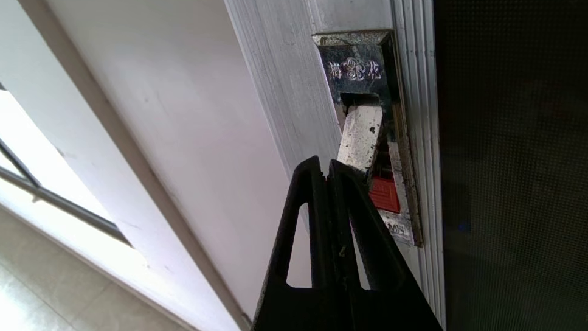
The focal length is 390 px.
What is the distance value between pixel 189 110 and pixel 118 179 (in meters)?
0.42

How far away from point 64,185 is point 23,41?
1178 mm

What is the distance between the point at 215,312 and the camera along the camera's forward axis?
130.1 cm

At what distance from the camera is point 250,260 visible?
0.89m

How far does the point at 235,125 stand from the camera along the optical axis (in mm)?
587

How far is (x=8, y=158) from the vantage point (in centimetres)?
199.2

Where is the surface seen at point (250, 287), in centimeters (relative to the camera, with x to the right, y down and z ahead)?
(-11.1, 31.6, 102.0)

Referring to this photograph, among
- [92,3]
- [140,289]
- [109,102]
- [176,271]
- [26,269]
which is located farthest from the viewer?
[26,269]

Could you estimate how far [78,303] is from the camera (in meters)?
2.11

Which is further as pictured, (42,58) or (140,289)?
(140,289)

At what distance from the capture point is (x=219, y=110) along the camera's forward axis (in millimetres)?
586

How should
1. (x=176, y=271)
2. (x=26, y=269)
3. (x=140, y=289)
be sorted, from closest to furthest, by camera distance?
(x=176, y=271) < (x=140, y=289) < (x=26, y=269)

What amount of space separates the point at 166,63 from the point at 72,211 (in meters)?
1.53

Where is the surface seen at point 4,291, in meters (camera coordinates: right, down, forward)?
(-1.752, 0.761, 2.369)

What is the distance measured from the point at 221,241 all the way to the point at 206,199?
0.15m

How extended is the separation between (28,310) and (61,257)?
356mm

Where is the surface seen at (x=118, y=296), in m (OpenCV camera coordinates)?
(-0.914, 0.686, 2.049)

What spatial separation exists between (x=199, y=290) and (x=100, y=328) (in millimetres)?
1059

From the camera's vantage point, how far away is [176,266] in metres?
1.19

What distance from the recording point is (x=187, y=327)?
1.73 m

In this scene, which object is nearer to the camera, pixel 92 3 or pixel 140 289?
pixel 92 3

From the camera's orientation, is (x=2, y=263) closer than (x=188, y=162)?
No

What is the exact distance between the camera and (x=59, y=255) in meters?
2.47
